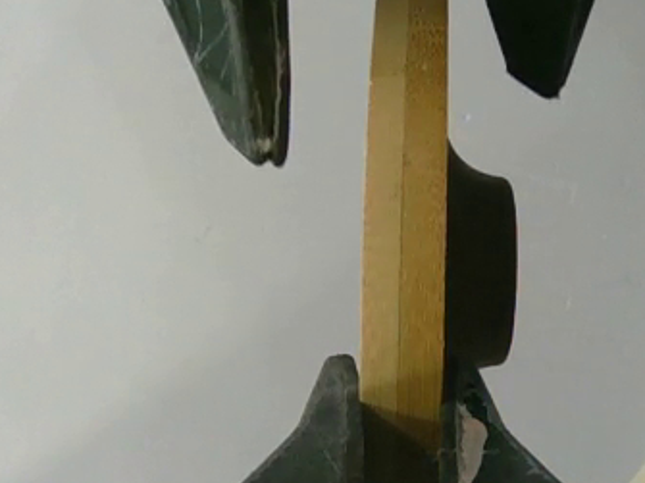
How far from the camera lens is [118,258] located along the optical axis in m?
0.673

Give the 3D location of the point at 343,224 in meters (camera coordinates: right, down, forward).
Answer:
(0.018, -0.013, 0.651)

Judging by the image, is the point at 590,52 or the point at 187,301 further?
the point at 187,301

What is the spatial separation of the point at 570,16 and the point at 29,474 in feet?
2.198

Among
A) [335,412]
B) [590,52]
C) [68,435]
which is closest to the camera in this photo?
[335,412]

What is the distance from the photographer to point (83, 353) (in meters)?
0.691

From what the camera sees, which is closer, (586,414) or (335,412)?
(335,412)

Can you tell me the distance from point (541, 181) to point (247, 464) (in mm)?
333

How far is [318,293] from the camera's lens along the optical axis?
2.177 ft

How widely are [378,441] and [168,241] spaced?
58.0 centimetres

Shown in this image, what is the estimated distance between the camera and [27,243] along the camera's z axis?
2.222 ft

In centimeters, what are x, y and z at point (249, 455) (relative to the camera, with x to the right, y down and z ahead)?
(-5.8, 17.7, 69.4)

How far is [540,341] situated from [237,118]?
56.2cm

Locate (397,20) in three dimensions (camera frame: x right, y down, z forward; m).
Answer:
(0.012, -0.034, 0.129)

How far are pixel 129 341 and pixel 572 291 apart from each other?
0.355 metres

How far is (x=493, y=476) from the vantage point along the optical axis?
0.088 meters

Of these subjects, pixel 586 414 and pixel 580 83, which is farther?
pixel 586 414

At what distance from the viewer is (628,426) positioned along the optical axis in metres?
0.657

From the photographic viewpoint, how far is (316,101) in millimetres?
637

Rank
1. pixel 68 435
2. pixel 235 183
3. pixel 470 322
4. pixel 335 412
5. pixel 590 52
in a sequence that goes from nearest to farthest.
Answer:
pixel 335 412 < pixel 470 322 < pixel 590 52 < pixel 235 183 < pixel 68 435

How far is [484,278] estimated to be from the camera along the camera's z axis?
0.140 metres

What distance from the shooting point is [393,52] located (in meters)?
0.125

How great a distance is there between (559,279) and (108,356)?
0.365 m
